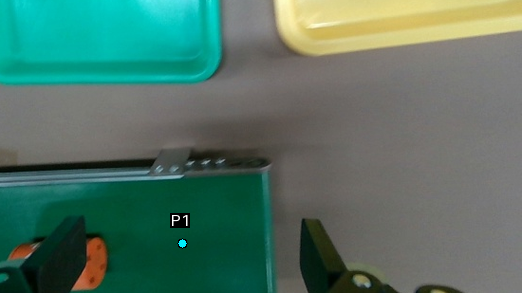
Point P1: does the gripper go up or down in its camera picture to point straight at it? down
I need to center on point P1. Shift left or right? left
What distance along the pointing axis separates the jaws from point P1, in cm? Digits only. 18.6
